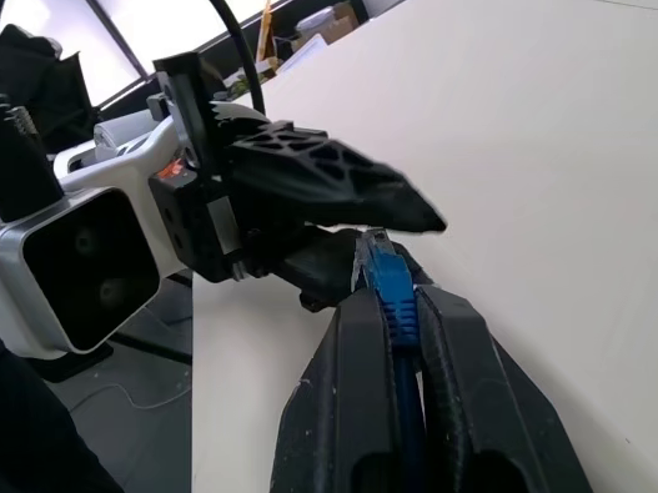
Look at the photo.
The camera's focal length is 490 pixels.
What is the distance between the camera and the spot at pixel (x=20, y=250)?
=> 0.134 m
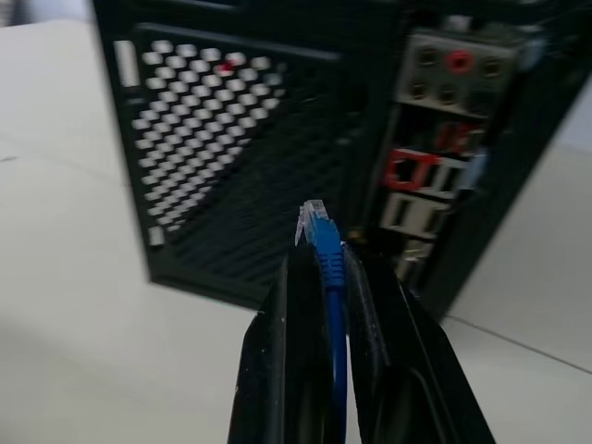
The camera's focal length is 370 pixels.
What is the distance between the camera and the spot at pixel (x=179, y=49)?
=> 0.144 m
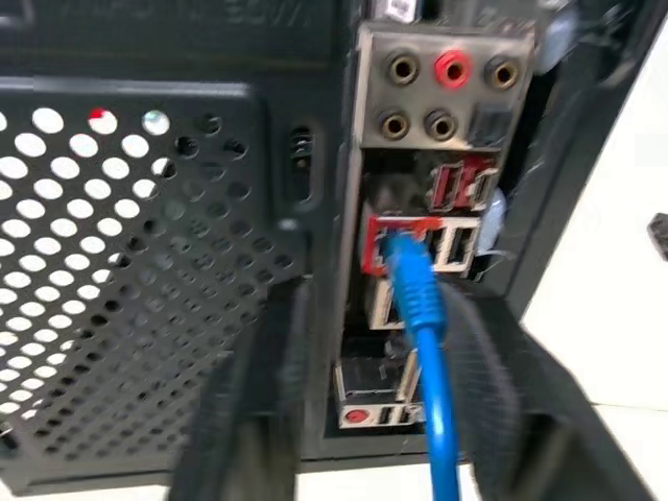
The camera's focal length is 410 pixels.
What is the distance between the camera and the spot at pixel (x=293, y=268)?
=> 0.120 m
